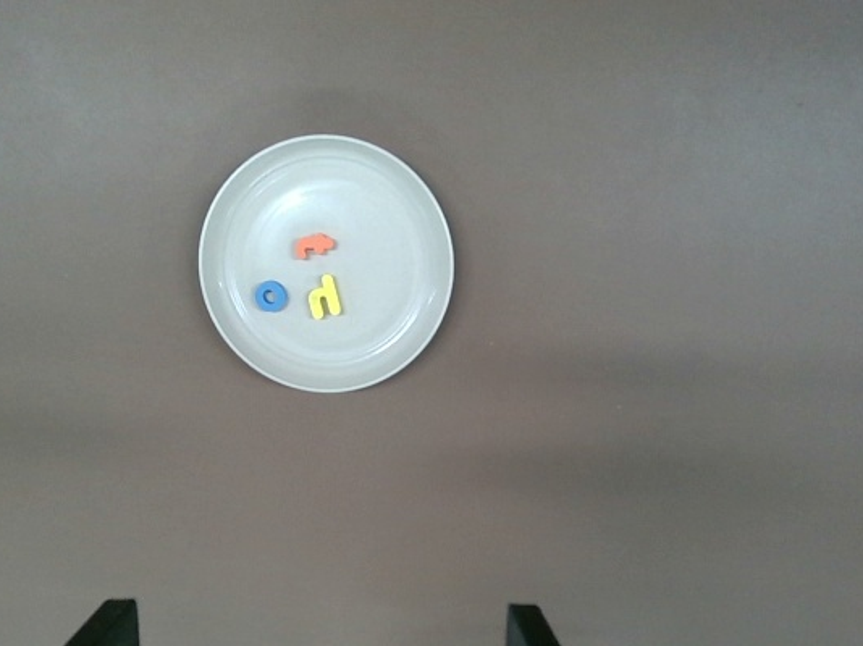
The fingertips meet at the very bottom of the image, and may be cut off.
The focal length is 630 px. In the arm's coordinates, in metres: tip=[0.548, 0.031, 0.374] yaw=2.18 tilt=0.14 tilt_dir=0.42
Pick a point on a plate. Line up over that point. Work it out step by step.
Plate: pixel (327, 265)
Where the gripper would land: (363, 350)
Error right in the image ≈ -0.029 m
Error up in the image ≈ 0.069 m
Image right, in the arm's axes = (cos(yaw), sin(yaw)) = (cos(2.18), sin(2.18)) = (-0.572, 0.820)
Image up, in the arm's axes = (-sin(yaw), cos(yaw)) = (-0.820, -0.572)
Move = error right * image right + error up * image up = -0.029 * (-0.572, 0.820) + 0.069 * (-0.820, -0.572) = (-0.040, -0.063) m
Target = tip + move = (0.548, 0.031) + (-0.040, -0.063) = (0.508, -0.032) m
Distance to move = sqrt((-0.040)^2 + (-0.063)^2) = 0.075 m
Already lined up (within 0.02 m)? 0.075 >= 0.02, so no
